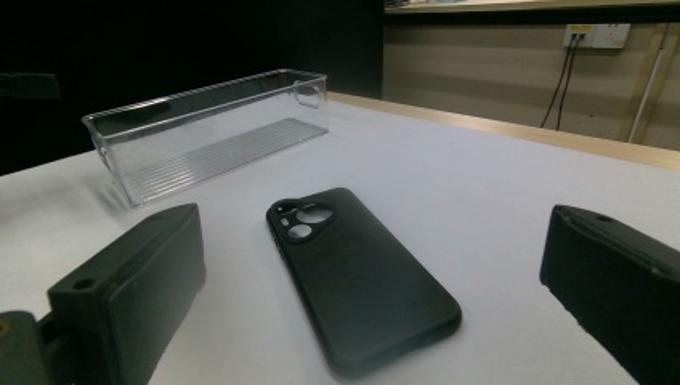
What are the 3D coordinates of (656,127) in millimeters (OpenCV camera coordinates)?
(1087, -221, 1186)

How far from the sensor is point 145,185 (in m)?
0.330

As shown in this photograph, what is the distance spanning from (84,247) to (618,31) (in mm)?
1507

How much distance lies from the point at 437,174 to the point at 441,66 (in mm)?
1403

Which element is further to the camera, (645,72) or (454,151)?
(645,72)

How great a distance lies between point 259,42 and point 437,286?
1052 millimetres

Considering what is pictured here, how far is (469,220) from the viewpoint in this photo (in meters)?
0.272

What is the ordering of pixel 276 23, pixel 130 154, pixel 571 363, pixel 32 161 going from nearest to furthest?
pixel 571 363, pixel 130 154, pixel 32 161, pixel 276 23

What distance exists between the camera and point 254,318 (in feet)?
0.682

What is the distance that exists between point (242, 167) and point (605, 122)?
1410mm

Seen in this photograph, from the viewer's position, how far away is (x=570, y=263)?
7.9cm

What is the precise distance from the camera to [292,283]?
0.231 meters

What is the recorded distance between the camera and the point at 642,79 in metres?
1.149

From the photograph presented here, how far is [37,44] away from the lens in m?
0.698

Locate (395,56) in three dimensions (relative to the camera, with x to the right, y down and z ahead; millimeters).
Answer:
(276, -666, 1715)

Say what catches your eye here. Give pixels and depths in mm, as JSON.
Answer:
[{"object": "phone case", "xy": [361, 284], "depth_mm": 208}, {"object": "table", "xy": [497, 193], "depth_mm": 300}]

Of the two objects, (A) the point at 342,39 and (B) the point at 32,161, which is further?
(A) the point at 342,39

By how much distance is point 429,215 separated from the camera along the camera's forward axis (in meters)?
0.282
